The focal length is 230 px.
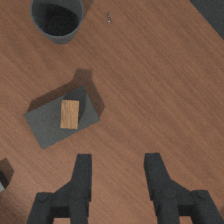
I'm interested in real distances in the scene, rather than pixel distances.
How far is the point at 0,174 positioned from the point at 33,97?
16.5 centimetres

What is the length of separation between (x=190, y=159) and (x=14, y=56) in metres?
0.433

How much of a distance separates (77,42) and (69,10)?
6.2 cm

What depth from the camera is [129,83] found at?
0.498m

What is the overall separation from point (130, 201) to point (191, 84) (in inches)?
11.31

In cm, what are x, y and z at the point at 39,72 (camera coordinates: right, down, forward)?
(-14.7, -8.0, 46.6)

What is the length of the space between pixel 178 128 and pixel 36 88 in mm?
314

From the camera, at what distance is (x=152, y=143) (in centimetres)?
51.3

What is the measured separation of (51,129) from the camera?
1.464 ft

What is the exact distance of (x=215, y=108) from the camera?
20.99 inches

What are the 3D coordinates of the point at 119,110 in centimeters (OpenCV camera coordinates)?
(1.7, -0.3, 49.8)

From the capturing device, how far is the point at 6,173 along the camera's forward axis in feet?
1.527

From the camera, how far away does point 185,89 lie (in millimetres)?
519

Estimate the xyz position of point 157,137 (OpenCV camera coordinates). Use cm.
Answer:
(9.8, 5.7, 51.4)

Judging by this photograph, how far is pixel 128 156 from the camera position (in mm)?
506

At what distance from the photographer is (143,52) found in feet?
1.638

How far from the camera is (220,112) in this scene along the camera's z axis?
536 mm
